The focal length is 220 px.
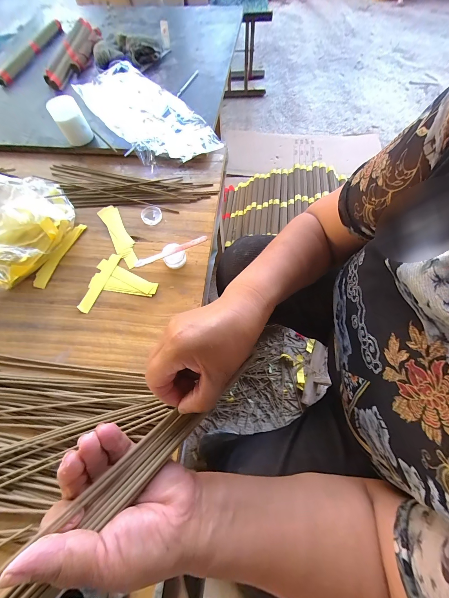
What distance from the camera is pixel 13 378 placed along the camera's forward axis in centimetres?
31.7

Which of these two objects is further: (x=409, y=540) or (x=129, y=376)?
(x=129, y=376)

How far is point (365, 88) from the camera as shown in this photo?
4.006ft

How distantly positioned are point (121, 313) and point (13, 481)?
0.23 metres

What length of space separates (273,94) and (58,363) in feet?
5.29

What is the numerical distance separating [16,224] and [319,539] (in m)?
0.52

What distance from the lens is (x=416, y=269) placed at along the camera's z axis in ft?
0.50

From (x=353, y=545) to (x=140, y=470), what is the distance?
0.594ft

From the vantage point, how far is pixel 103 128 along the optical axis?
503 millimetres

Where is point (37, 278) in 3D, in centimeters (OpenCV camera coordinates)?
(-31.7, -3.5, 38.2)

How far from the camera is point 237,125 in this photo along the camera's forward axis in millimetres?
1160

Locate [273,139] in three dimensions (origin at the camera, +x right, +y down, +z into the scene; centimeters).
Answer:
(24.0, -77.2, 109.0)

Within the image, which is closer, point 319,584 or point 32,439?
point 319,584

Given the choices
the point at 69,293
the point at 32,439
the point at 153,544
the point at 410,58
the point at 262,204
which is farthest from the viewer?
the point at 410,58

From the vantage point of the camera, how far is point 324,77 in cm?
127.7

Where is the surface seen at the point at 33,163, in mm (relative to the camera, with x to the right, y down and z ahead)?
(-423, -300, 499)

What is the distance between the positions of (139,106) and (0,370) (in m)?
0.60

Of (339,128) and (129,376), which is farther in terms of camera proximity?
(339,128)

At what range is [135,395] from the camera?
0.30 meters

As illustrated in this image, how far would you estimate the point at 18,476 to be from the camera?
0.878ft

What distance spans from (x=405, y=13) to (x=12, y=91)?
2.34 metres

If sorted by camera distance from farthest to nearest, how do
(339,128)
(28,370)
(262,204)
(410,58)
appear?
(410,58) > (339,128) > (262,204) > (28,370)

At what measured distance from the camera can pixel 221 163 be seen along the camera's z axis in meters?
0.47
